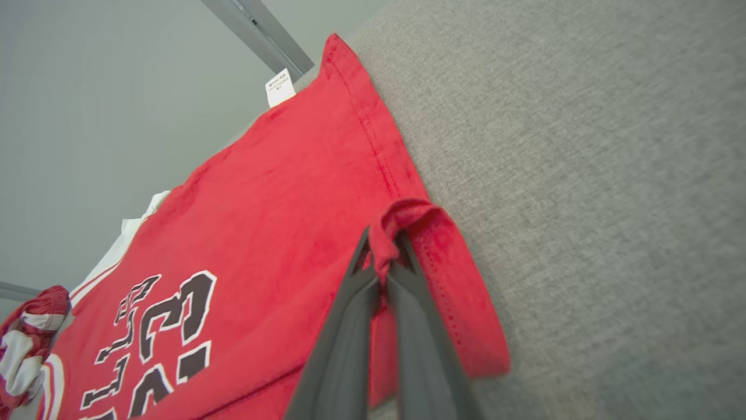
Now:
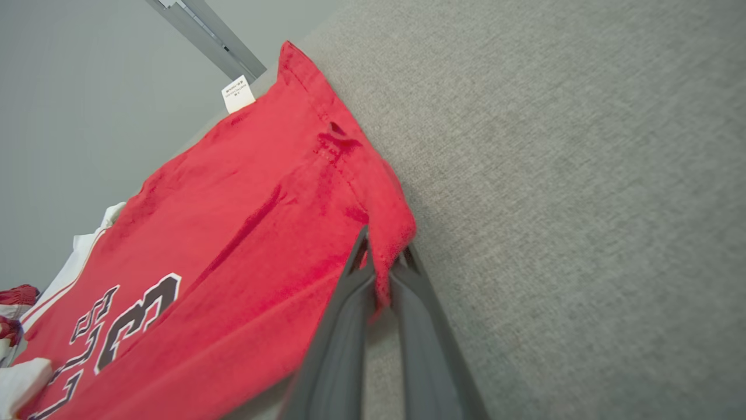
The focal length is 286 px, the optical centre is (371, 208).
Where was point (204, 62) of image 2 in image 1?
[240, 48]
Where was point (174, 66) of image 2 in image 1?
[208, 52]
